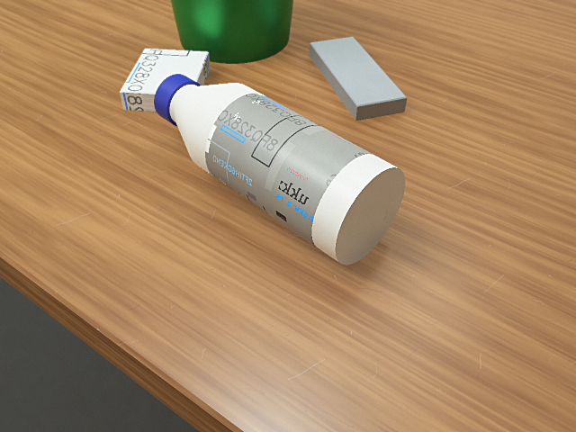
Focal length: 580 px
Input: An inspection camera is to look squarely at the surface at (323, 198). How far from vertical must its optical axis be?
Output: around 51°
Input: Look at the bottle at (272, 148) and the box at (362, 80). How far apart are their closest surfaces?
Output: around 6.7 cm
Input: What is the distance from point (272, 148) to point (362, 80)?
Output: around 14.9 cm
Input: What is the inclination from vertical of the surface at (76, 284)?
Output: around 90°
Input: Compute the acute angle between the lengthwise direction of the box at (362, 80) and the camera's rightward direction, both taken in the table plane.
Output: around 72°
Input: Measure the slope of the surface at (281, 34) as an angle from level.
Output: around 83°
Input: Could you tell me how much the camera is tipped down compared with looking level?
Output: around 43°
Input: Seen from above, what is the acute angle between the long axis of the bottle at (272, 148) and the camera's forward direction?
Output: around 46°
